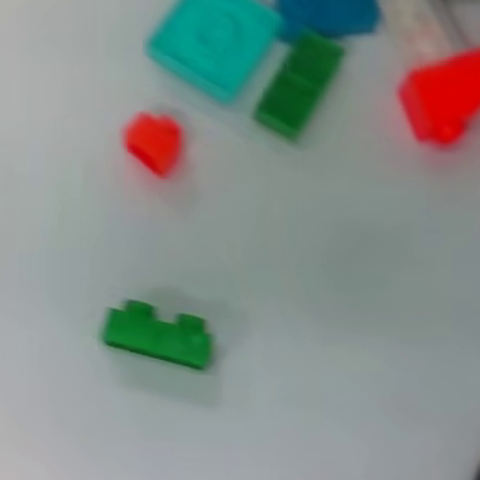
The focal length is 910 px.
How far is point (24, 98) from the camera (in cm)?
29.1
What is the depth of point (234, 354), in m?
0.273
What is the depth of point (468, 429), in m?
0.271
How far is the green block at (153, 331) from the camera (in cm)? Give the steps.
Physical size ≈ 3.1 cm
Edge pixels: (107, 319), (212, 347)
Size in pixels = √((212 − 107)² + (347 − 319)²) = 109 px
Distance = focal length × physical size / size in pixels = 910 × 3.1 / 109 = 25.9 cm
